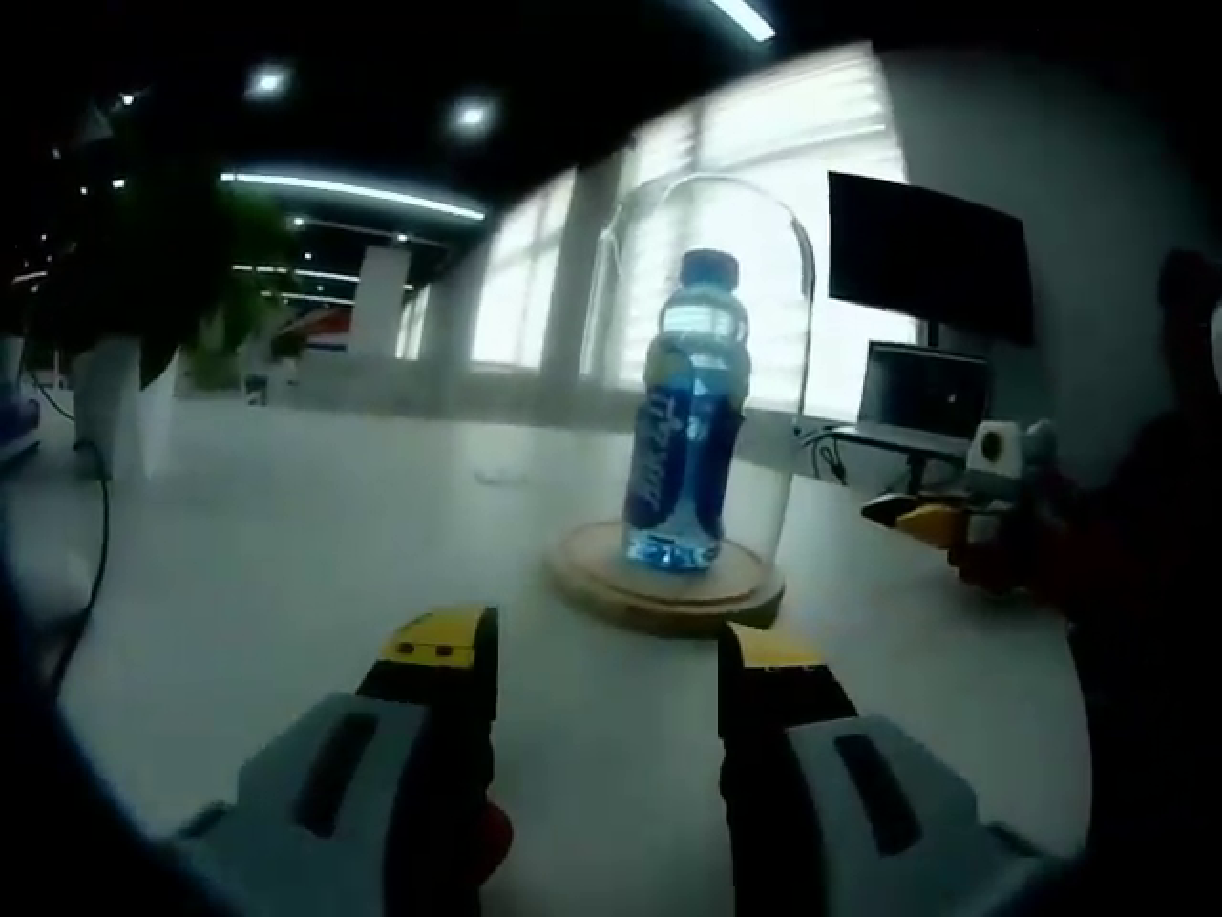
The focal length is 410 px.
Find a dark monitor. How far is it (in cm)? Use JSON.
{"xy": [930, 256], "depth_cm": 73.2}
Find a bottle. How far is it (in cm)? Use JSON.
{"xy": [697, 367], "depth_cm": 23.6}
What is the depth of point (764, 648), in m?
0.089
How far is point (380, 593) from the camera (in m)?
0.188
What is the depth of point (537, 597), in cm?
22.7
